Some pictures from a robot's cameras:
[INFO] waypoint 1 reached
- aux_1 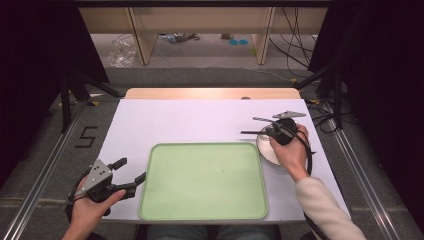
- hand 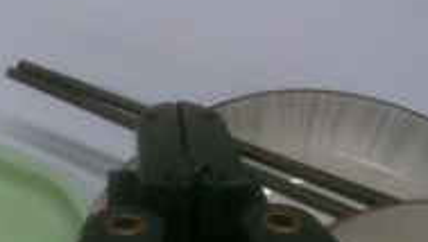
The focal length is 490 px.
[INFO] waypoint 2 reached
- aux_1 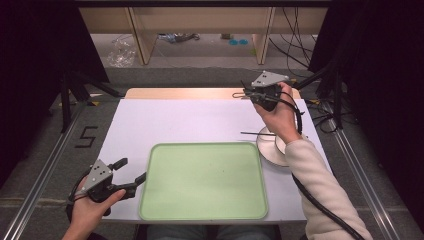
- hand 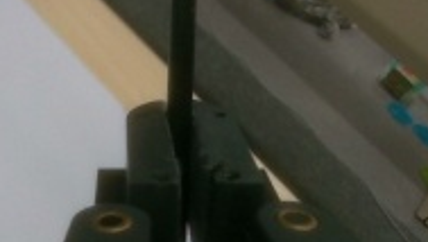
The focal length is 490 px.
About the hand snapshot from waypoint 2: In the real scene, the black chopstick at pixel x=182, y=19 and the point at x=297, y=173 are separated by 50 inches, point to point.
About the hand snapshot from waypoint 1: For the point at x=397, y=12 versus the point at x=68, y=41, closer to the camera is the point at x=68, y=41.
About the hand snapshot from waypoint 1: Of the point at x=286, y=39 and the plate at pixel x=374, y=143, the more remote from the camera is the point at x=286, y=39.
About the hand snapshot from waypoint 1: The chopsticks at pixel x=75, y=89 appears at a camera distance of 8 inches.
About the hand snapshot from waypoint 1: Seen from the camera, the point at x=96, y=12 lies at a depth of 9 inches.
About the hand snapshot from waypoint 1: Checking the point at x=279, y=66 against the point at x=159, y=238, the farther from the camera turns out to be the point at x=279, y=66.
